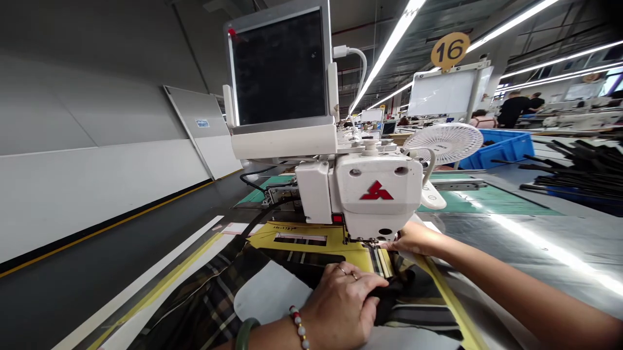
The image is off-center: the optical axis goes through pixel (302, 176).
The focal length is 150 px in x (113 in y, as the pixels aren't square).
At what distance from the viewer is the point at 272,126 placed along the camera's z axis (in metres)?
0.22

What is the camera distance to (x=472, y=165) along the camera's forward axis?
1067mm

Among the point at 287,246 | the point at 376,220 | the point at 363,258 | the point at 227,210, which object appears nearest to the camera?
the point at 376,220

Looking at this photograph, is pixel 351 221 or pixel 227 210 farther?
pixel 227 210

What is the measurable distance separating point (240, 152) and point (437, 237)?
344 millimetres

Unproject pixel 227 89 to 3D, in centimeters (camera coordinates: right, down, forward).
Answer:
(-10.7, -16.4, 22.1)

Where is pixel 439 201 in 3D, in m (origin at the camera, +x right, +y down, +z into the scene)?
(0.193, 0.049, 0.218)

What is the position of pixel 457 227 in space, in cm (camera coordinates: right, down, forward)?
(35.6, 15.9, 35.6)

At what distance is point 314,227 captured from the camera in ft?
1.29

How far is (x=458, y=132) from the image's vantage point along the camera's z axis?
0.40 meters

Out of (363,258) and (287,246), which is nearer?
(363,258)

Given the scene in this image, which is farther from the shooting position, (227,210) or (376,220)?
(227,210)

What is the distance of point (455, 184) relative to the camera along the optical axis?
0.48m

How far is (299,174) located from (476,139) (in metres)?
0.51

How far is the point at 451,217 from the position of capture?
394 millimetres

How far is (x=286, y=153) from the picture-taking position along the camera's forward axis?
0.21 meters

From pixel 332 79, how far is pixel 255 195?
22.09 inches

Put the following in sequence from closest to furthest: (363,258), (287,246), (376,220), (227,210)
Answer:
(376,220)
(363,258)
(287,246)
(227,210)

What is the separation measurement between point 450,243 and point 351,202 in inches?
6.68

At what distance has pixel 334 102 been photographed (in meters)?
0.19

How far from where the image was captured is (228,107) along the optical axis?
0.732ft

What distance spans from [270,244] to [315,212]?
0.646 feet

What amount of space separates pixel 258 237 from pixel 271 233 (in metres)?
0.03
